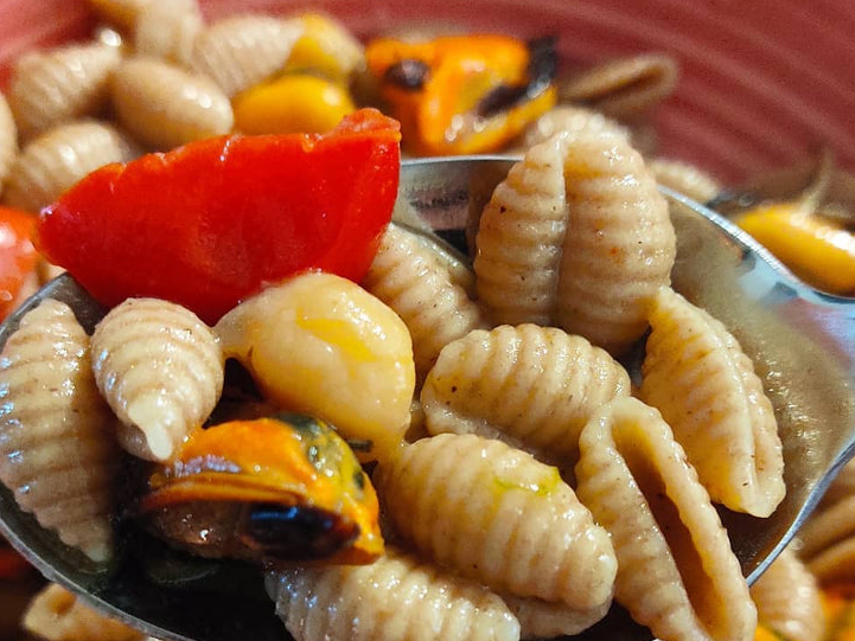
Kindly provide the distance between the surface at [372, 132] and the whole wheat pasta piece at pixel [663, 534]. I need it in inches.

1.5 in

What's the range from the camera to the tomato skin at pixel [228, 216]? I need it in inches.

5.0 in

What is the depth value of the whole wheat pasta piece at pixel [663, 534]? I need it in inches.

5.1 in

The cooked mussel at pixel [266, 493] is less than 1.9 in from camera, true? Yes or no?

no

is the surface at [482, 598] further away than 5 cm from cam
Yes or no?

yes

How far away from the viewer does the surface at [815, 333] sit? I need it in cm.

14.2 cm

